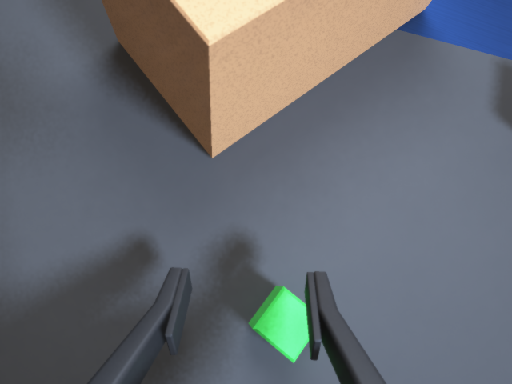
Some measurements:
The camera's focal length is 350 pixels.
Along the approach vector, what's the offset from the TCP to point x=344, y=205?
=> 57 mm
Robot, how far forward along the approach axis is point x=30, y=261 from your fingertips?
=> 17 mm
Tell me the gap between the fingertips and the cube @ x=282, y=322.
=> 27 mm
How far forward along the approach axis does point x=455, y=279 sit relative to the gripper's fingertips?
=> 34 mm
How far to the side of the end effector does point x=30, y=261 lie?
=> 102 mm to the left
